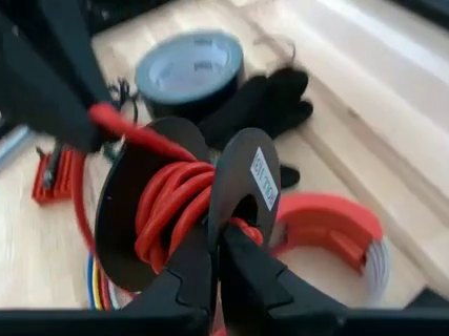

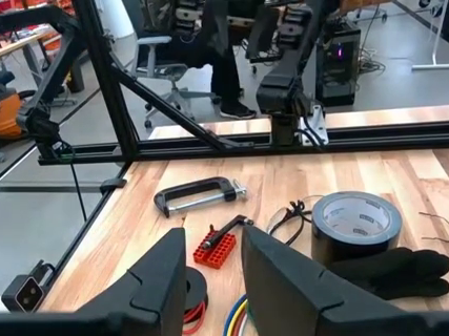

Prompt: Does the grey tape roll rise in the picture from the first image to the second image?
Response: no

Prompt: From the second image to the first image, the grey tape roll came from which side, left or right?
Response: right

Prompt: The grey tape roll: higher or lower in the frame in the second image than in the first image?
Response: lower

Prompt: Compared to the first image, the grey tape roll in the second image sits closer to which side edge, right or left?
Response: right

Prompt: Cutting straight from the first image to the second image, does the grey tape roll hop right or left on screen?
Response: right

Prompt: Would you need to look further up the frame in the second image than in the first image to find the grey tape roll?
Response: no

